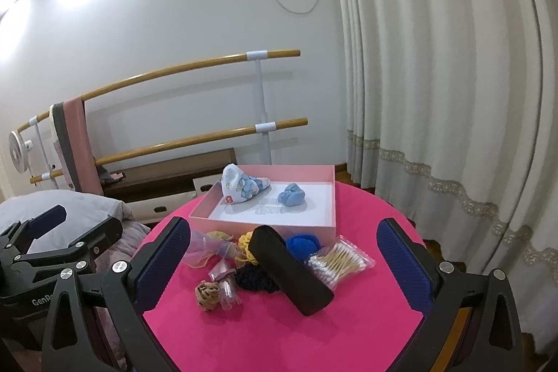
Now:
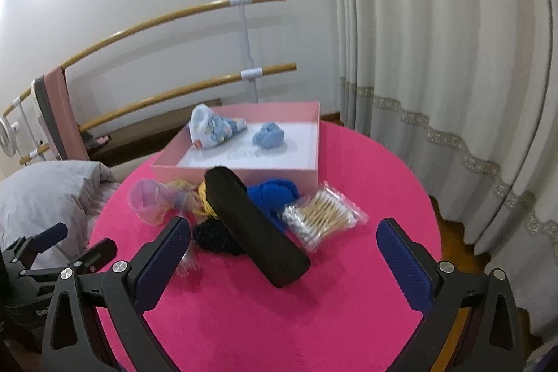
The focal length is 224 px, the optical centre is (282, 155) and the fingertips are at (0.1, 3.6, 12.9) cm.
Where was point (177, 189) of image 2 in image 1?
[219, 239]
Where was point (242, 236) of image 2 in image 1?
[278, 275]
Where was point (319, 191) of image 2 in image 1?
[337, 243]
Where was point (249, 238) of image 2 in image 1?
[284, 276]
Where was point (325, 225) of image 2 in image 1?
[342, 269]
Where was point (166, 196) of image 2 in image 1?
[211, 245]
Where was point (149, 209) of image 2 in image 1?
[195, 255]
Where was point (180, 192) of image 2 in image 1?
[223, 242]
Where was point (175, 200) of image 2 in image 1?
[220, 249]
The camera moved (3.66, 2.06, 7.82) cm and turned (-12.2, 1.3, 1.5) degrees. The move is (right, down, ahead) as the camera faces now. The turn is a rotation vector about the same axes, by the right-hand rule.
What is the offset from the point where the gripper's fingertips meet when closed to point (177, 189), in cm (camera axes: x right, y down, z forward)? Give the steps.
Same point in image 1: (219, 239)
Lens distortion: too large to triangulate
Depth by eye ≈ 28.1 cm
Right of the camera ≈ -14.5 cm
Down from the camera ≈ 4.6 cm
Offset = (right, down, depth) - fingertips = (-14.5, 4.6, 28.1) - (0.1, 3.6, 12.9) = (-14.6, 1.0, 15.2) cm
Would the fingertips close on that exact spot? no
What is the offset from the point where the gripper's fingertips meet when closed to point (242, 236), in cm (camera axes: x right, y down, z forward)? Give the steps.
Same point in image 1: (278, 275)
Lens distortion: too large to triangulate
Depth by eye ≈ 19.7 cm
Right of the camera ≈ -3.7 cm
Down from the camera ≈ 7.5 cm
Offset = (right, down, depth) - fingertips = (-3.7, 7.5, 19.7) - (0.1, 3.6, 12.9) = (-3.8, 3.9, 6.8) cm
Would the fingertips close on that exact spot? no
